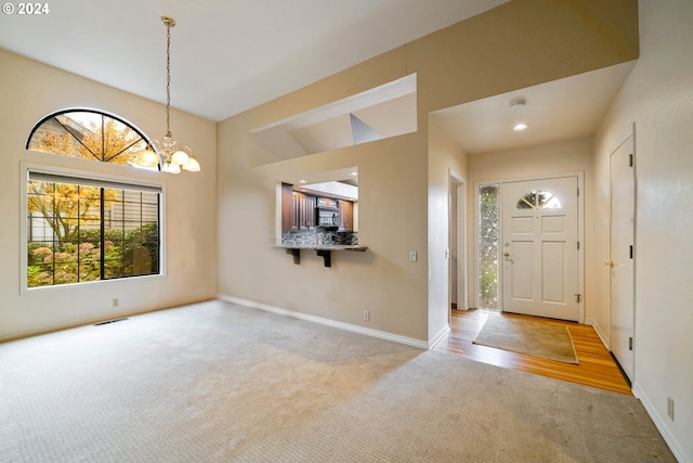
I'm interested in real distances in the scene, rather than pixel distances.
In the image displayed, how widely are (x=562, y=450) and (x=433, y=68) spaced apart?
11.4 ft

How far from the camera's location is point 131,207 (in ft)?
15.1

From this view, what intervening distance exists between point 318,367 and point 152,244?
153 inches

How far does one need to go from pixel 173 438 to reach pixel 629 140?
4267 millimetres

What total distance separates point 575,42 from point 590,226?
2.62 m

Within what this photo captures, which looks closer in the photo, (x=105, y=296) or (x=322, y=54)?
(x=322, y=54)

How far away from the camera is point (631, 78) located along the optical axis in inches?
93.0

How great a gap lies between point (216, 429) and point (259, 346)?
1.40m

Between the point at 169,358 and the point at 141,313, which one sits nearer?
the point at 169,358

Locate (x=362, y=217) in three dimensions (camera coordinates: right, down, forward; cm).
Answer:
(21, -19, 369)

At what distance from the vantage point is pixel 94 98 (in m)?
4.10

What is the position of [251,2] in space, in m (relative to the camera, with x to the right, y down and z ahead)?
(-0.92, -2.22, 2.72)

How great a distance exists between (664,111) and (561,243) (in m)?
2.66

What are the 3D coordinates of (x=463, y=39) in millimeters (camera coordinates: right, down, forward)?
(1227, -2002, 2914)

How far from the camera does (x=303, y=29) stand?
3066mm

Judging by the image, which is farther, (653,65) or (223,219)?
(223,219)

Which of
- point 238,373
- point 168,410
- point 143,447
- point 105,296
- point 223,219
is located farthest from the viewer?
point 223,219

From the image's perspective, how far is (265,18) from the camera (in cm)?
292

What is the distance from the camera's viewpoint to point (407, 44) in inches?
128

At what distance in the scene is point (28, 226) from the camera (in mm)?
3645

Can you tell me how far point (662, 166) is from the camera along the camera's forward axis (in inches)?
75.5

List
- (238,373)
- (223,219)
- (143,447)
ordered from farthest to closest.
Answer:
(223,219) > (238,373) > (143,447)

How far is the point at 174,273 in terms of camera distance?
16.4 feet
